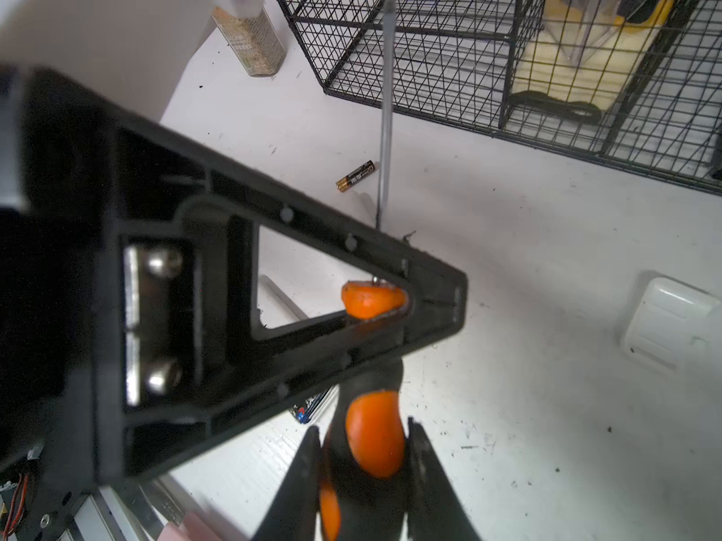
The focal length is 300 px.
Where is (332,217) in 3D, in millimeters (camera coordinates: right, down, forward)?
(-6, -11, 68)

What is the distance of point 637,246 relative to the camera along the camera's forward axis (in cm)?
22.0

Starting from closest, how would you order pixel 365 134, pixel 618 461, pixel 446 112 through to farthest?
1. pixel 618 461
2. pixel 446 112
3. pixel 365 134

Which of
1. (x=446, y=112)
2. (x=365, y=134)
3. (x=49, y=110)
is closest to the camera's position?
(x=49, y=110)

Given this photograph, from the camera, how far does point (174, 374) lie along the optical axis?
0.204ft

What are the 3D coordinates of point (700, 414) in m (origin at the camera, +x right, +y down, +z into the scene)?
(0.205, 0.082, 0.182)

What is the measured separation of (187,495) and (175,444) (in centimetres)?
26.7

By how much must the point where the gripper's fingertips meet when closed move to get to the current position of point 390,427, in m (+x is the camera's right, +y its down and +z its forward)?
(0.008, -0.010, -0.015)

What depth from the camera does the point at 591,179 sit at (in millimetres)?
246

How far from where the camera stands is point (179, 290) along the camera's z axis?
0.211 feet

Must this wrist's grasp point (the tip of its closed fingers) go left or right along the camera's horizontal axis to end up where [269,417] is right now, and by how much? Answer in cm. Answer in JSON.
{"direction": "left", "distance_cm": 2.1}

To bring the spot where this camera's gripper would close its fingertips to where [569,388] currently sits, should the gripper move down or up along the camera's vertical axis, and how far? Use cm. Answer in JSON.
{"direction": "down", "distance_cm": 2.6}

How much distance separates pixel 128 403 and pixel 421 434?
0.230 ft

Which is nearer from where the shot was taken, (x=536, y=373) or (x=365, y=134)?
(x=536, y=373)

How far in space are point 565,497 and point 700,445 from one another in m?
0.08

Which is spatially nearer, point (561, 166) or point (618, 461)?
point (618, 461)

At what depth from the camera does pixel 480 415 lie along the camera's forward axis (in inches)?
8.50

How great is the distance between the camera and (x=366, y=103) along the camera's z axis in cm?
34.6

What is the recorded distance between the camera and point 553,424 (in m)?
0.20

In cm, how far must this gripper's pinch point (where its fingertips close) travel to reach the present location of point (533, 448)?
16.7

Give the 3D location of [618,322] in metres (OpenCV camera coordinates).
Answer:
(0.179, 0.034, 0.209)

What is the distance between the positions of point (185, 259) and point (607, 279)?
0.875 ft

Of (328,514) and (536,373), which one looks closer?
(328,514)

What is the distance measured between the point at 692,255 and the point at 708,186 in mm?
52

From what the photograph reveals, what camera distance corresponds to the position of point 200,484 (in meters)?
0.26

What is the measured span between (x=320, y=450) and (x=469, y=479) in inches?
6.84

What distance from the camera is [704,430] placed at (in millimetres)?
179
